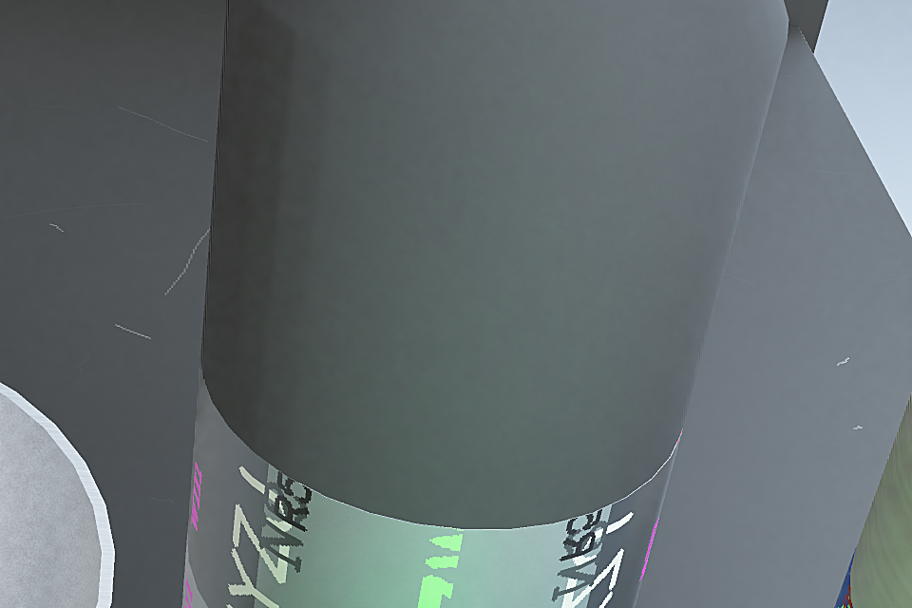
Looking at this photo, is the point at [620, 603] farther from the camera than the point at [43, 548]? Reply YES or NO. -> NO
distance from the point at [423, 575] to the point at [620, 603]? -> 2 inches
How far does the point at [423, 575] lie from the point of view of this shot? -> 11 inches
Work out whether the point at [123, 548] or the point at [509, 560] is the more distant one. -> the point at [123, 548]
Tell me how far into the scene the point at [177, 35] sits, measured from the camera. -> 30 inches
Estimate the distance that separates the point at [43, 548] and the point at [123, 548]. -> 2 inches
